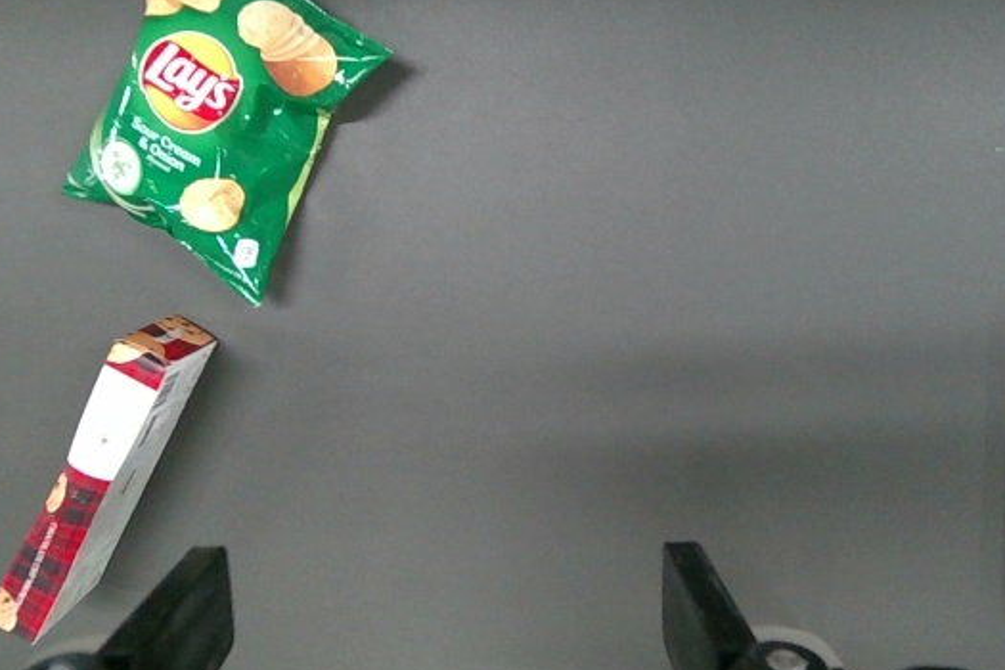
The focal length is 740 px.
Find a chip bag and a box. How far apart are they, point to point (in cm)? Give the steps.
Chip bag: at (242, 69), depth ≈ 46.5 cm
Box: at (152, 370), depth ≈ 48.5 cm
Gap across the image ≈ 20.2 cm
Depth gap = 48.5 - 46.5 = 2.0 cm
Distance = √(gap across the image² + depth gap²) = √(20.2² + 2.0²) = 20.3 cm
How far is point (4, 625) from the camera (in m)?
0.518
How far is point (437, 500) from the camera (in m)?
0.576
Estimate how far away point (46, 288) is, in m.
0.572
